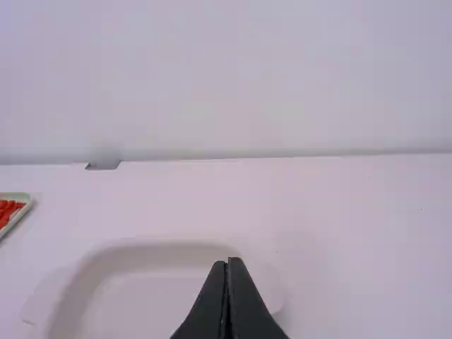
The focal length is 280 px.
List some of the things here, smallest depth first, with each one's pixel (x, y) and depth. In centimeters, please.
- white plastic tray: [133, 288], 30.9 cm
- red food piece: [10, 204], 43.8 cm
- white plastic tray: [25, 198], 46.1 cm

